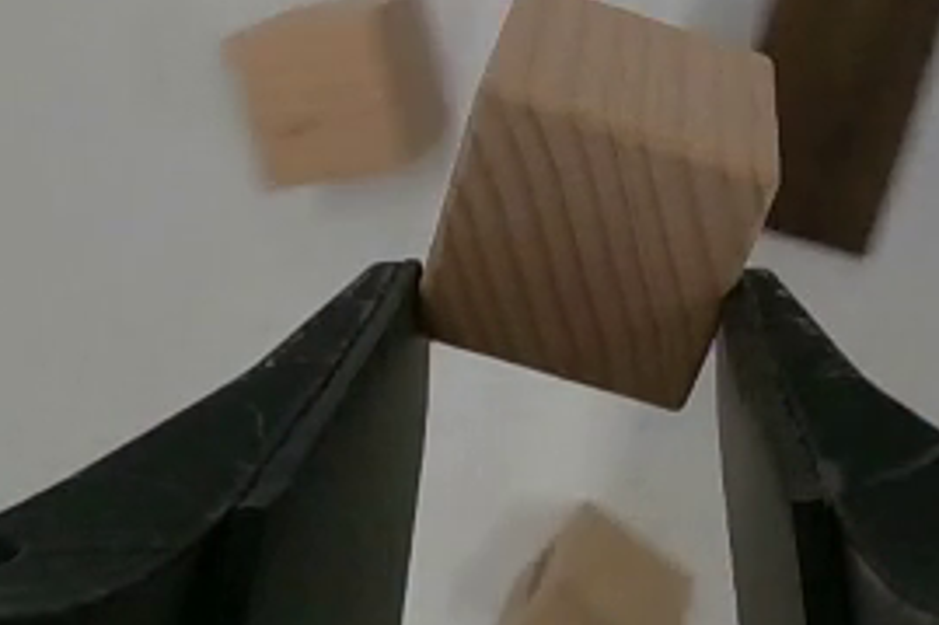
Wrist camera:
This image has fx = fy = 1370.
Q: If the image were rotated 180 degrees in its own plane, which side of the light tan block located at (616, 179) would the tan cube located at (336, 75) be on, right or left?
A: right
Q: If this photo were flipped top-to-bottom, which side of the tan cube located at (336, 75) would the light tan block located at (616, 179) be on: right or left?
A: right
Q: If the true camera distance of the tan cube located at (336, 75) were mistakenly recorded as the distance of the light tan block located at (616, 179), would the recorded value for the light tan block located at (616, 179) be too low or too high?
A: too high
